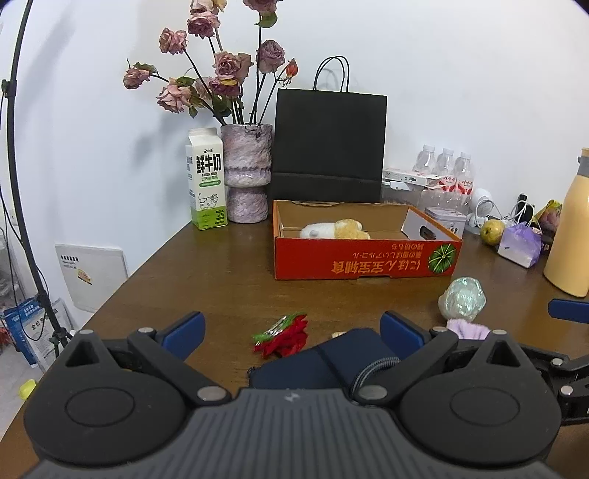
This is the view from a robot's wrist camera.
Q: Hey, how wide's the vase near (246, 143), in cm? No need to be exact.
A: 11 centimeters
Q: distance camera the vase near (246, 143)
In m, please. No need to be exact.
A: 0.59 meters
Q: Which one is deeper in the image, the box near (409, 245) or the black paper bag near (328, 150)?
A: the black paper bag
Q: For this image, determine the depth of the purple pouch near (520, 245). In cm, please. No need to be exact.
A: 48 centimeters
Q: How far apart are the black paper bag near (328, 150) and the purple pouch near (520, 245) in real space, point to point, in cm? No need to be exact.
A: 52 centimeters
